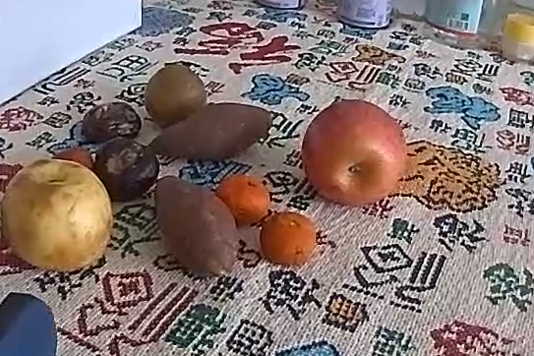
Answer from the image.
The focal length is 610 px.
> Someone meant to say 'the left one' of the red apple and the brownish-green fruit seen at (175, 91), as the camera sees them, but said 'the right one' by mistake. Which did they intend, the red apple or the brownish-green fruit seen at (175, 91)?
the brownish-green fruit
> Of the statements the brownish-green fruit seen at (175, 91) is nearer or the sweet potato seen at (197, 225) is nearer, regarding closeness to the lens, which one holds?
the sweet potato is nearer
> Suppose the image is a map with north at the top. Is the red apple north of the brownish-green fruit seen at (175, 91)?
no
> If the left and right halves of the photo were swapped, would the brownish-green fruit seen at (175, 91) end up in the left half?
no
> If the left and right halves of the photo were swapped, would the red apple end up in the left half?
yes
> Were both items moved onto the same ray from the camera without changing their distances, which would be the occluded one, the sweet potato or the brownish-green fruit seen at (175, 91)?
the brownish-green fruit
